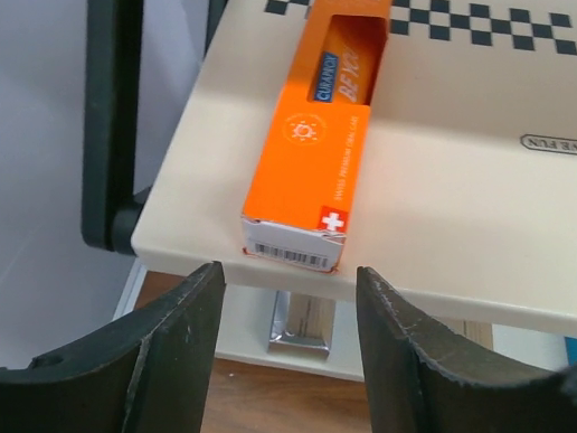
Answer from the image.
Is the checkered strip located at x=485, y=27 positioned to the left or right of the gripper in this frame? Reply in plain English. That's right.
How far past the fingertips, in the pointing direction, is the orange carton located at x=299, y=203? Reply in plain English. Around 2.1 cm forward.
Robot self-check: advance 7 cm in gripper direction; still short of the checkered strip located at x=485, y=27? Answer yes or no. Yes.
